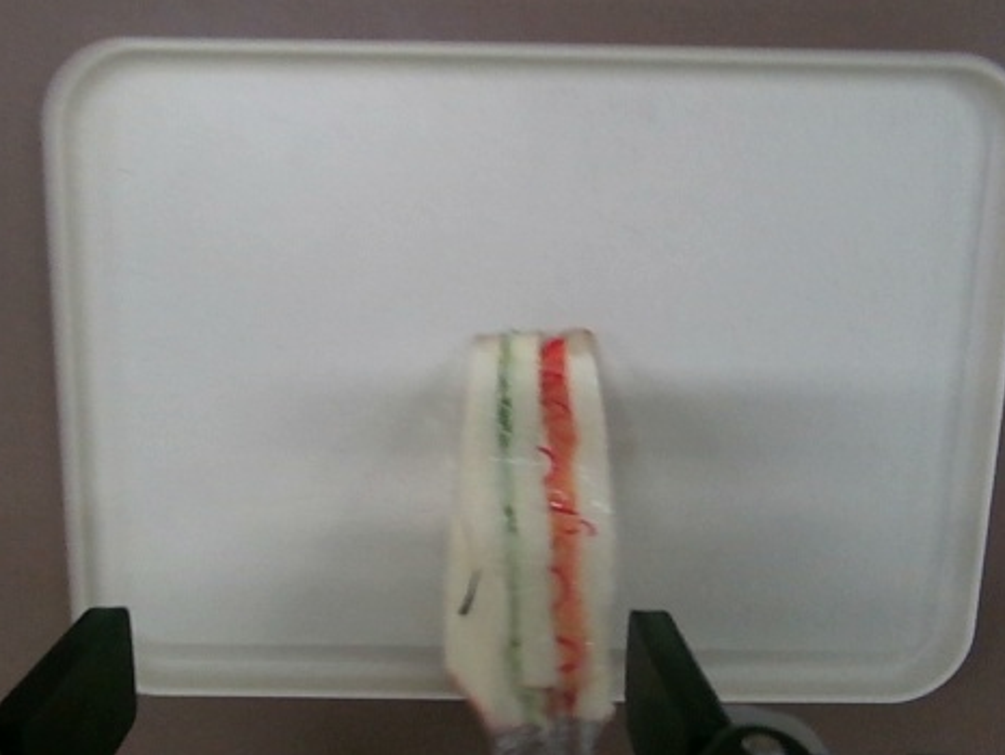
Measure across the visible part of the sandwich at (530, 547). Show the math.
True size ≈ 5.7 cm
Opposite edges: (448, 547), (617, 547)
Size in pixels = 617 − 448 = 169 px
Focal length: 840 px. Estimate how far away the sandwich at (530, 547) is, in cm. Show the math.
Depth = focal length × true size / size in pixels = 840 × 5.7 / 169 = 28.3 cm
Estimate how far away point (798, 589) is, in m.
0.35
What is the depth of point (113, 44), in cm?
31.7
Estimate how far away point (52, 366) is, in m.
0.34
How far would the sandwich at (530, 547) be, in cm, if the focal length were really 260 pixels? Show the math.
Depth = focal length × true size / size in pixels = 260 × 5.7 / 169 = 8.8 cm
